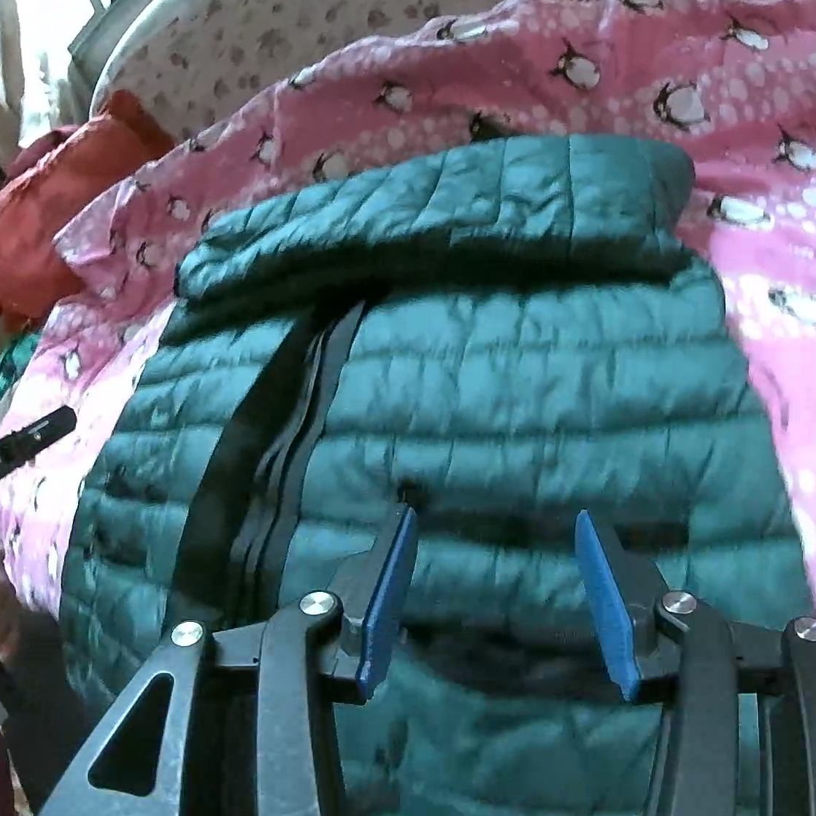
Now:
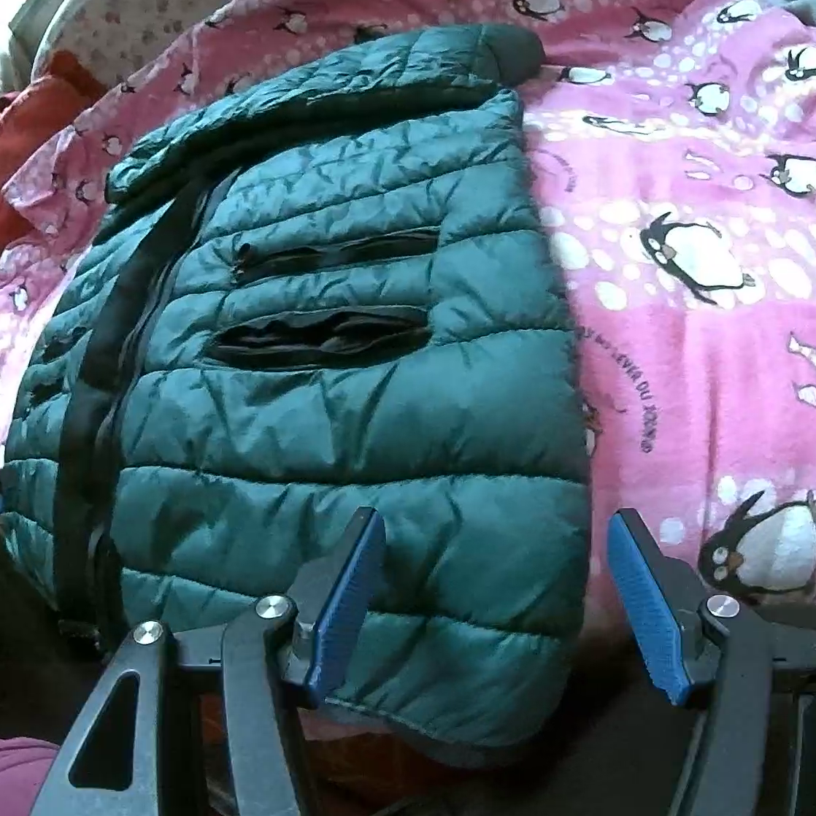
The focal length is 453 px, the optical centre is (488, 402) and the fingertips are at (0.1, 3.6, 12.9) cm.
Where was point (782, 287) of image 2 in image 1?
out of view
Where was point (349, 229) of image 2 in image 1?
[571, 495]
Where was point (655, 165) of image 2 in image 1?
out of view
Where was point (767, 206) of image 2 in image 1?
out of view
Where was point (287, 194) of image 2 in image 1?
[455, 396]
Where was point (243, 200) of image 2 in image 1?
[384, 382]
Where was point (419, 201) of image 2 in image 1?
[660, 472]
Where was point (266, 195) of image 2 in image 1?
[419, 385]
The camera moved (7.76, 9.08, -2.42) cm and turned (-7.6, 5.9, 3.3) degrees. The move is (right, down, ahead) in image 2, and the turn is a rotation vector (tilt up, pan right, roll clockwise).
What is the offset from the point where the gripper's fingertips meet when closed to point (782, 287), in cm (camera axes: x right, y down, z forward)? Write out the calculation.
In image 1: out of view, so can't triangulate
Estimated depth: about 16.7 cm
Right of the camera: about 13.2 cm
Down from the camera: about -5.1 cm
Offset = (right, down, depth) - fingertips = (13.2, -5.1, 16.7) - (0.1, 3.6, 12.9) = (13.1, -8.7, 3.8) cm
Is that point where the fingertips would close? no
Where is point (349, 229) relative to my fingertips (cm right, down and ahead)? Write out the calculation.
In image 1: (571, 495)
Lens distortion: too large to triangulate
Estimated depth: about 19.0 cm
Right of the camera: about -6.4 cm
Down from the camera: about -7.9 cm
Offset = (right, down, depth) - fingertips = (-6.4, -7.9, 19.0) - (0.1, 3.6, 12.9) = (-6.5, -11.5, 6.1) cm
Is that point where the fingertips would close? no
